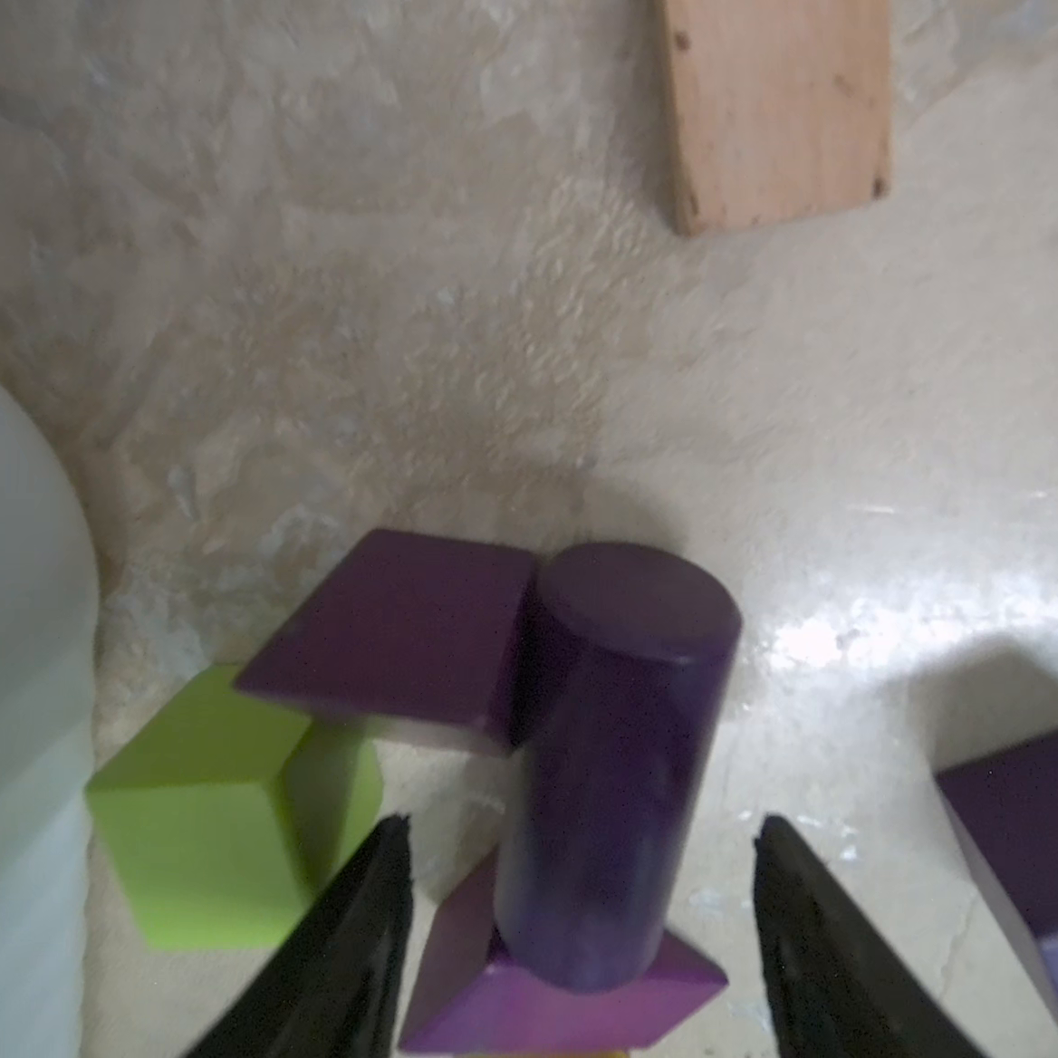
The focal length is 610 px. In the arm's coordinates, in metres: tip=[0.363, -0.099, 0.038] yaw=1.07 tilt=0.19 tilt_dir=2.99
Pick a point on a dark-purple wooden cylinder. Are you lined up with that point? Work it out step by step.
Dark-purple wooden cylinder: pixel (610, 772)
Spot straight below the gripper: (586, 842)
Offset right in the image ≈ 0.004 m
Offset up in the image ≈ 0.019 m
Image right, in the arm's axes = (cos(yaw), sin(yaw)) = (cos(1.07), sin(1.07)) = (0.480, 0.877)
Image up, in the arm's axes = (-sin(yaw), cos(yaw)) = (-0.877, 0.480)
Move = offset right × image right + offset up × image up = 0.004 × (0.480, 0.877) + 0.019 × (-0.877, 0.480) = (-0.015, 0.013) m
Goal = tip + move = (0.363, -0.099) + (-0.015, 0.013) = (0.348, -0.086) m
Length of the move = √((-0.015)² + 0.013²) = 0.01985 m
Lined up (within 0.02 m)? 0.01985 < 0.02, so yes
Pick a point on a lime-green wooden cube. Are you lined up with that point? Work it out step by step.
Lime-green wooden cube: pixel (197, 838)
Spot straight below the gripper: (586, 842)
Offset right in the image ≈ -0.056 m
Offset up in the image ≈ 0.006 m
Image right, in the arm's axes = (cos(yaw), sin(yaw)) = (cos(1.07), sin(1.07)) = (0.480, 0.877)
Image up, in the arm's axes = (-sin(yaw), cos(yaw)) = (-0.877, 0.480)
Move = offset right × image right + offset up × image up = -0.056 × (0.480, 0.877) + 0.006 × (-0.877, 0.480) = (-0.032, -0.046) m
Goal = tip + move = (0.363, -0.099) + (-0.032, -0.046) = (0.331, -0.145) m
Length of the move = √((-0.032)² + (-0.046)²) = 0.056 m
Lined up (within 0.02 m)? 0.056 ≥ 0.02, so no
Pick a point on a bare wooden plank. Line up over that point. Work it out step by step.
Bare wooden plank: pixel (774, 92)
Spot straight below the gripper: (586, 842)
Offset right in the image ≈ 0.022 m
Offset up in the image ≈ 0.097 m
Image right, in the arm's axes = (cos(yaw), sin(yaw)) = (cos(1.07), sin(1.07)) = (0.480, 0.877)
Image up, in the arm's axes = (-sin(yaw), cos(yaw)) = (-0.877, 0.480)
Move = offset right × image right + offset up × image up = 0.022 × (0.480, 0.877) + 0.097 × (-0.877, 0.480) = (-0.075, 0.066) m
Goal = tip + move = (0.363, -0.099) + (-0.075, 0.066) = (0.288, -0.033) m
Length of the move = √((-0.075)² + 0.066²) = 0.100 m
Lined up before the move (within 0.02 m)? 0.100 ≥ 0.02, so no
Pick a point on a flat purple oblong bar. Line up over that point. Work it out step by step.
Flat purple oblong bar: pixel (395, 630)
Spot straight below the gripper: (586, 842)
Offset right in the image ≈ -0.023 m
Offset up in the image ≈ 0.039 m
Image right, in the arm's axes = (cos(yaw), sin(yaw)) = (cos(1.07), sin(1.07)) = (0.480, 0.877)
Image up, in the arm's axes = (-sin(yaw), cos(yaw)) = (-0.877, 0.480)
Move = offset right × image right + offset up × image up = -0.023 × (0.480, 0.877) + 0.039 × (-0.877, 0.480) = (-0.045, -0.001) m
Goal = tip + move = (0.363, -0.099) + (-0.045, -0.001) = (0.318, -0.100) m
Length of the move = √((-0.045)² + (-0.001)²) = 0.045 m
Lined up before the move (within 0.02 m)? 0.045 ≥ 0.02, so no
